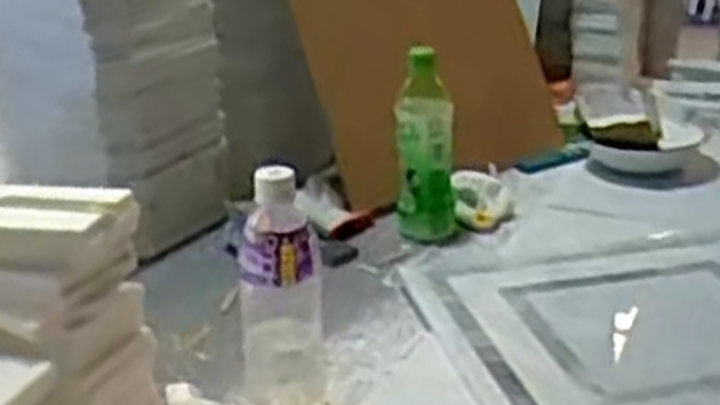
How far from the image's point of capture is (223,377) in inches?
43.09

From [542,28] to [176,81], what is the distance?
76.2 cm

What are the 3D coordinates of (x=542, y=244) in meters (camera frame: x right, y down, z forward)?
(0.195, 0.045, 1.262)

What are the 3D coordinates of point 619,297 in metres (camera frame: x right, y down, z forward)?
(0.241, 0.088, 1.097)

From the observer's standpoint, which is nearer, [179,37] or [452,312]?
[452,312]

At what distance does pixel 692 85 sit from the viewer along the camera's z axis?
1.559m

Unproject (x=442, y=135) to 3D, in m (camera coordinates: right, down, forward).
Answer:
(0.091, -0.073, 1.301)

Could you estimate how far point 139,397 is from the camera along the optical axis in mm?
801

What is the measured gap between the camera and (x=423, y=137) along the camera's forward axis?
1.293 meters

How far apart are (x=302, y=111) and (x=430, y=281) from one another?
1.382 feet

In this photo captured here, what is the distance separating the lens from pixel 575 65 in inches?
68.54

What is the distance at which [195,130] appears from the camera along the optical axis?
1367 mm

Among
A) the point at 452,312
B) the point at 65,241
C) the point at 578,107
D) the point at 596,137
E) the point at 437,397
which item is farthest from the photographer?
the point at 578,107

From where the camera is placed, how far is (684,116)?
1.493m

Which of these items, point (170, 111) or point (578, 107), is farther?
point (578, 107)

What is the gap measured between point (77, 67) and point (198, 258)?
9.69 inches

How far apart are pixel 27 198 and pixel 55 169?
1.887 ft

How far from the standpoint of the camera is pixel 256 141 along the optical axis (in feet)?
4.901

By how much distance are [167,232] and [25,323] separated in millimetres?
624

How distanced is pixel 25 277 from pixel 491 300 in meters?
0.500

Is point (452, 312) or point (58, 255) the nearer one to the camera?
point (58, 255)

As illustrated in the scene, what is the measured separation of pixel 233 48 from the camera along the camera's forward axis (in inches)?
56.21

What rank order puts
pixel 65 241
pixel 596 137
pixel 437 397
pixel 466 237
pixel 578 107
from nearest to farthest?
1. pixel 65 241
2. pixel 437 397
3. pixel 466 237
4. pixel 596 137
5. pixel 578 107
